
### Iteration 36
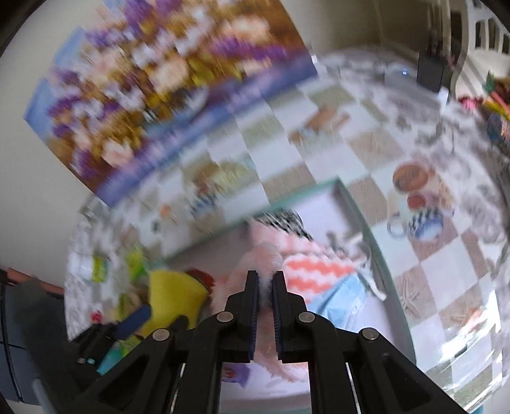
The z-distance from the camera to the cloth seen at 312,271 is 16 cm.

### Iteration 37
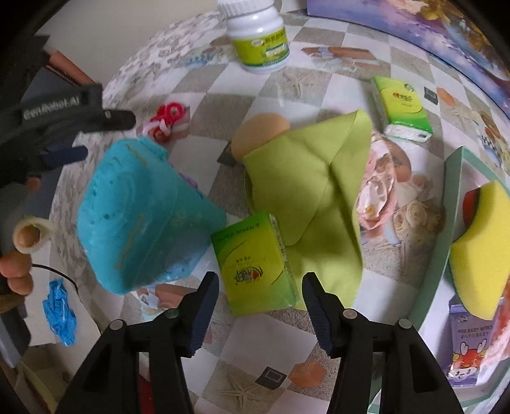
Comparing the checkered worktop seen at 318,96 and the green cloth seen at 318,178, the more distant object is the checkered worktop.
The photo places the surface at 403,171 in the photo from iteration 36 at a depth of 21 cm.

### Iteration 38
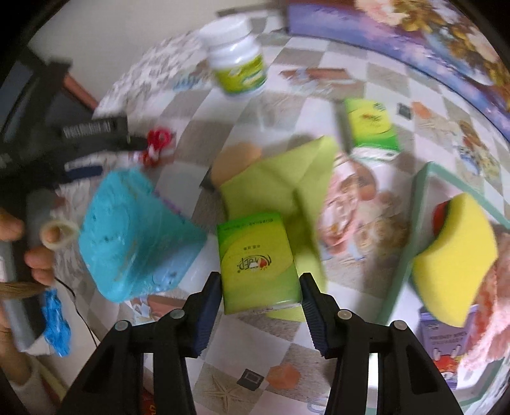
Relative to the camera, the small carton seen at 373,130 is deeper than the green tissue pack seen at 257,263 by 3 cm.
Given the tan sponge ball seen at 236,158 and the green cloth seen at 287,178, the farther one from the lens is the tan sponge ball.
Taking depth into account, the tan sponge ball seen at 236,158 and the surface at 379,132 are 13 cm apart.
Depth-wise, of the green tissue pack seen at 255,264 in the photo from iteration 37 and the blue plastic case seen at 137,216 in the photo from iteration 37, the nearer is the blue plastic case.
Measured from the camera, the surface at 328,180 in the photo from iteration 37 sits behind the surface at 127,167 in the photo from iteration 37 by 3 cm.
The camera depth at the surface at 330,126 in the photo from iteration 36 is 28 cm.
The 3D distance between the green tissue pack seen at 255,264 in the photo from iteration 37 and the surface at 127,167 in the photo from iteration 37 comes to 10 cm.
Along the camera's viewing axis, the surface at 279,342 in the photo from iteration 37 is 14 cm out.
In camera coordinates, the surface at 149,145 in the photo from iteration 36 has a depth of 39 cm.
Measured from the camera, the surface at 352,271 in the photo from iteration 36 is 18 cm away.
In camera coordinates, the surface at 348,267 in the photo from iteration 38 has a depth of 15 cm.
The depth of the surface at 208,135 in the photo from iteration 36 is 39 cm.
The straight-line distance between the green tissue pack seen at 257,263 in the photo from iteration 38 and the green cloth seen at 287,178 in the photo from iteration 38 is 7 cm.
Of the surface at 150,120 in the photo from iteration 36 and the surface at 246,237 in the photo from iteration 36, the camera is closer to the surface at 246,237 in the photo from iteration 36.
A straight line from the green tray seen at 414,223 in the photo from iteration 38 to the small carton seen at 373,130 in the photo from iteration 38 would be 9 cm long.
